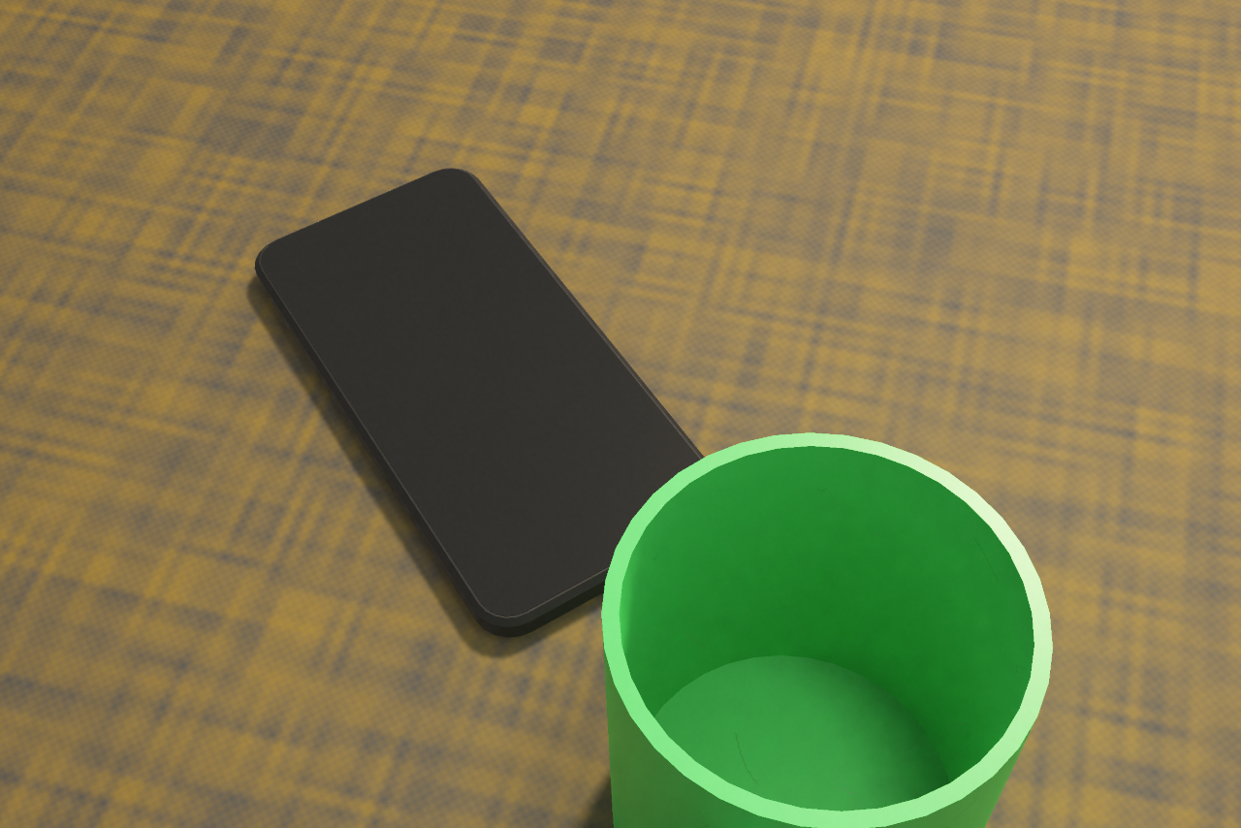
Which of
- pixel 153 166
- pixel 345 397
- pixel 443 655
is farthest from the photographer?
pixel 153 166

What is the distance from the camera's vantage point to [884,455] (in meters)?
0.27

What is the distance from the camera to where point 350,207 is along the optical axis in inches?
16.68

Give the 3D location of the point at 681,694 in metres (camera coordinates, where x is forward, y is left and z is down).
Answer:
(0.336, -0.014, 0.063)

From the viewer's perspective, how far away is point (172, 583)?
360 millimetres

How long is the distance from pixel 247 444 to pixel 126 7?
0.19 metres

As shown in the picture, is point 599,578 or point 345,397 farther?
point 345,397

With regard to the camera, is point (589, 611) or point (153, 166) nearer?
point (589, 611)

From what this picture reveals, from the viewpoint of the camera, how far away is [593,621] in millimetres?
352

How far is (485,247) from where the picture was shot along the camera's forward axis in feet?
1.36

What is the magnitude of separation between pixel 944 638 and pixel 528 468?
116 mm

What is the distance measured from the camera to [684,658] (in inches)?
12.83

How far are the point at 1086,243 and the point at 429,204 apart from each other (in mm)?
186

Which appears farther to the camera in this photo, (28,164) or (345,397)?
(28,164)

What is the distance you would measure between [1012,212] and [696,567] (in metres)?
0.19

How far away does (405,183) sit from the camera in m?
0.43

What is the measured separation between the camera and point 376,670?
0.34m

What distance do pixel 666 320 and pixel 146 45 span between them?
203 mm

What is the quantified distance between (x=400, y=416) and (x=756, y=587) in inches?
4.40

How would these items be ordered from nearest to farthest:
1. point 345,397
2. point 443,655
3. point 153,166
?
point 443,655 → point 345,397 → point 153,166

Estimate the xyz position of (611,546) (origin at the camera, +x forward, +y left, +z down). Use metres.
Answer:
(0.354, 0.002, 0.031)

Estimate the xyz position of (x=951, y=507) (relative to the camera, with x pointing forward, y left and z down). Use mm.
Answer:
(272, -60, 17)

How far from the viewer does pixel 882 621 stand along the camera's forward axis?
316mm
